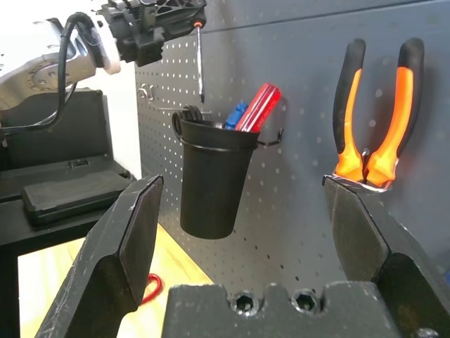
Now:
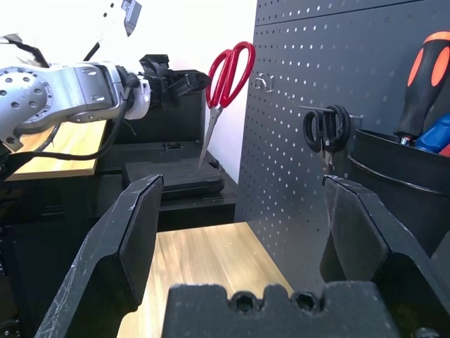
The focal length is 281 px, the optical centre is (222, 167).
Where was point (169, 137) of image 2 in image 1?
[74, 155]
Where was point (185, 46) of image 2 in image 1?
hidden
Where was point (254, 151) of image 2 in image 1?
[152, 153]
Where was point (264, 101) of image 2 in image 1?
[154, 108]
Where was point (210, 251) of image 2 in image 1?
hidden
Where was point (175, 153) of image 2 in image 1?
[82, 169]
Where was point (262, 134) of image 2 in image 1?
[156, 138]
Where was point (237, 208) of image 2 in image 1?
hidden
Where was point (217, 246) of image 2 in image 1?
hidden
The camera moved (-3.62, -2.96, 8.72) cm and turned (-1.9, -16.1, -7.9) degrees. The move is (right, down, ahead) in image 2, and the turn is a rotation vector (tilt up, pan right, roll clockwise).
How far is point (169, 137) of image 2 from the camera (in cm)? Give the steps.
In image 1: (74, 155)
Lens distortion: small
Without the rotation = (74, 155) rotated by (1.9, 16.1, 7.9) degrees = (167, 134)
Shift in y = 134 − 137 = -3 px, too small to triangulate
Depth ≈ 145.5 cm
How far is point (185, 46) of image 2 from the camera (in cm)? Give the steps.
In image 1: hidden, so can't triangulate
Depth ≈ 141.3 cm
